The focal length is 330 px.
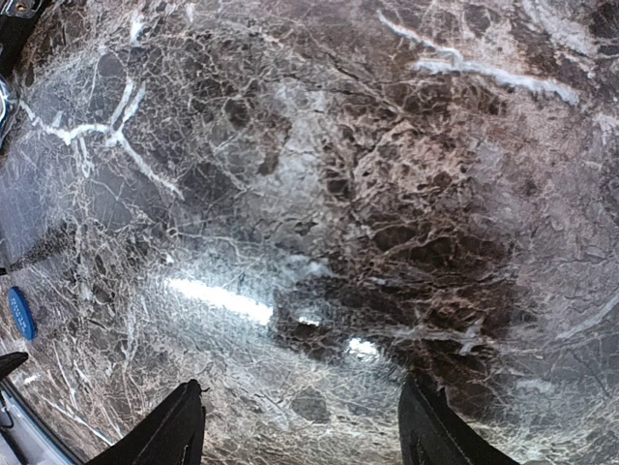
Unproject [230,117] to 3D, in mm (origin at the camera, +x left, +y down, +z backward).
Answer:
(23, -38, -102)

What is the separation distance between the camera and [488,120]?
0.07 metres

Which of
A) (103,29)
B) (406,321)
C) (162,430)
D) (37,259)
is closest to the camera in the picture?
(162,430)

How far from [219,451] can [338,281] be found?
0.12 meters

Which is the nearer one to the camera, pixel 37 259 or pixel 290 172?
pixel 290 172

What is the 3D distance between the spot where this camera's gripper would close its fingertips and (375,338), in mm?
30

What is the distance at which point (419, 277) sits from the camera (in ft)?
0.30

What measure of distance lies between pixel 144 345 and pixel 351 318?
106 millimetres

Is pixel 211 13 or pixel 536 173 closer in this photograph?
pixel 536 173

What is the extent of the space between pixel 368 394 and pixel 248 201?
0.254 feet

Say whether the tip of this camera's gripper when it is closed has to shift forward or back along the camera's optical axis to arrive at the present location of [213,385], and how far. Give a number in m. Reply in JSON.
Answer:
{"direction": "forward", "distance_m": 0.038}

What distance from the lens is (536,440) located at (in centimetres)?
8.3

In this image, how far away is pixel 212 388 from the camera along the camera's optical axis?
132mm

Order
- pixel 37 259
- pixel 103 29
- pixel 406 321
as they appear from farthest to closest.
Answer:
pixel 37 259
pixel 103 29
pixel 406 321

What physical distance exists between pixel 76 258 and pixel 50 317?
0.08 meters

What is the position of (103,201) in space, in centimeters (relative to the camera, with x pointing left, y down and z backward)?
(9.1, -1.5, -13.5)

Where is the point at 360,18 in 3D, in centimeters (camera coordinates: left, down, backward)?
(-1.7, -6.2, -8.1)

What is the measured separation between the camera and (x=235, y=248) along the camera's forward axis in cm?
11.1

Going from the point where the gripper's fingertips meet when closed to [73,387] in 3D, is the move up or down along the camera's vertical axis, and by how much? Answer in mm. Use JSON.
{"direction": "down", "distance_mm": 68}

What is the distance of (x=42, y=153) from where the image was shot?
0.15 m

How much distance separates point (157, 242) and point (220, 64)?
0.238ft

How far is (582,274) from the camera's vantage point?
0.07 m

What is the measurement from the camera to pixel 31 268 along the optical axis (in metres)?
0.18

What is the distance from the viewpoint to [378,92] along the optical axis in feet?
0.28

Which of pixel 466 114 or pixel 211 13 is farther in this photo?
pixel 211 13

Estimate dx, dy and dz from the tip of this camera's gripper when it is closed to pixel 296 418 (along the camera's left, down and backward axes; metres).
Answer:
(0.002, 0.021, -0.024)

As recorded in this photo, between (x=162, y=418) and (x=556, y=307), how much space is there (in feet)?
0.37
